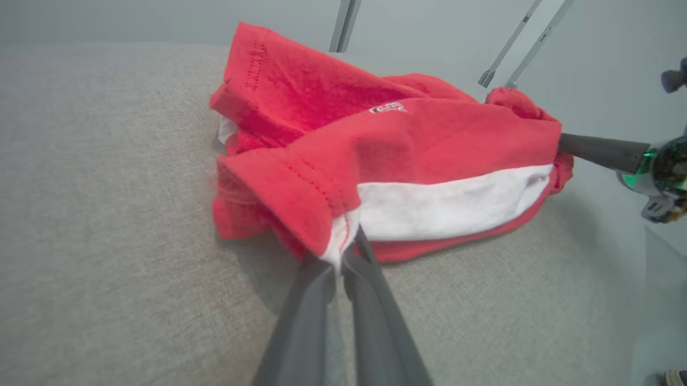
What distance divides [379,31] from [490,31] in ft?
1.976

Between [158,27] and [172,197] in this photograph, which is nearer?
[172,197]

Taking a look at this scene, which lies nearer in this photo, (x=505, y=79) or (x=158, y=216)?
(x=158, y=216)

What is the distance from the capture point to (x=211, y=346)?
9.8cm

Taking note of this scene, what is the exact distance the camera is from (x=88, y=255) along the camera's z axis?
104mm

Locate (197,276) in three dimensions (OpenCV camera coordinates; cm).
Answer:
(-6.2, 3.9, 11.3)

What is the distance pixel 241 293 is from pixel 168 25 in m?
0.550

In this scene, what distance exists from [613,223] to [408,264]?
1.051 ft

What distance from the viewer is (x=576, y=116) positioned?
1.043 metres

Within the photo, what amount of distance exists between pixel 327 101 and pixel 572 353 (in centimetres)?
22.4

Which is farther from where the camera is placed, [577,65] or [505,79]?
[505,79]

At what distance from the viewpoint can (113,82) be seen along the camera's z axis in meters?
0.191

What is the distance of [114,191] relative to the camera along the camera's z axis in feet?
0.417

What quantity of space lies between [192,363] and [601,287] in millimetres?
308

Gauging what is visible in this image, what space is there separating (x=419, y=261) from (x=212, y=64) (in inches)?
9.91

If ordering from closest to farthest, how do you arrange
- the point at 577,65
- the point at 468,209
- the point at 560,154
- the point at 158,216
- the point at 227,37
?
the point at 158,216 → the point at 468,209 → the point at 560,154 → the point at 227,37 → the point at 577,65

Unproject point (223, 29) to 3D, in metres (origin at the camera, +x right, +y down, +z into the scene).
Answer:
(-0.234, -0.312, 0.519)

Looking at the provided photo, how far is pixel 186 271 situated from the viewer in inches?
4.45

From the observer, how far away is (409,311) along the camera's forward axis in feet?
0.447

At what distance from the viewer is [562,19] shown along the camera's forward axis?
102.1cm

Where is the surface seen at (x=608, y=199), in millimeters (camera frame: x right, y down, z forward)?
(364, 20, 340)

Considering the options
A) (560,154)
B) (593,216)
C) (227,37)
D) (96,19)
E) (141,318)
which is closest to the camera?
(141,318)

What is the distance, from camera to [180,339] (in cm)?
9.7
